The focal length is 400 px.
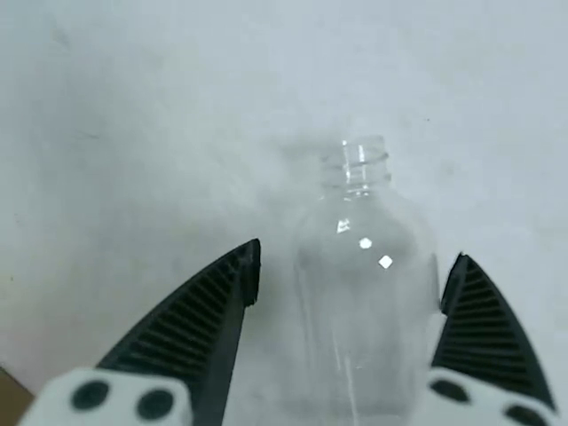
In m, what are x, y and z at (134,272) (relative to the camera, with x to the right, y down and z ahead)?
(-0.063, 0.023, 0.159)

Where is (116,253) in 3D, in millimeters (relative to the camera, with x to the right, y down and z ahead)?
(-69, 16, 159)

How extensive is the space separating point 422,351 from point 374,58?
0.343 feet

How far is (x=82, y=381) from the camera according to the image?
0.247 feet

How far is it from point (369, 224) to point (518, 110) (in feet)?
0.192

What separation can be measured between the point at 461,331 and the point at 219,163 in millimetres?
95

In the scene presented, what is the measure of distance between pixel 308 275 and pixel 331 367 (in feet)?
0.126

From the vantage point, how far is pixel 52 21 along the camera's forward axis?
0.469 feet

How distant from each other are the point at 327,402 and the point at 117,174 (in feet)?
0.394

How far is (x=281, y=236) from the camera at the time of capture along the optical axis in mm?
147

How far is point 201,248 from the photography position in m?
0.153

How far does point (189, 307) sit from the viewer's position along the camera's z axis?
10.5 centimetres

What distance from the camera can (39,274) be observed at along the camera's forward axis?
0.547 feet

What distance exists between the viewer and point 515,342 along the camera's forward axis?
8.8cm

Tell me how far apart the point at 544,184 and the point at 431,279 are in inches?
1.85

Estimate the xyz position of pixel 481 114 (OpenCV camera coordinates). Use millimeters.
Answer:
(60, -31, 128)

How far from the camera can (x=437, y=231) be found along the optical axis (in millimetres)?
137

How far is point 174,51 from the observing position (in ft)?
0.452
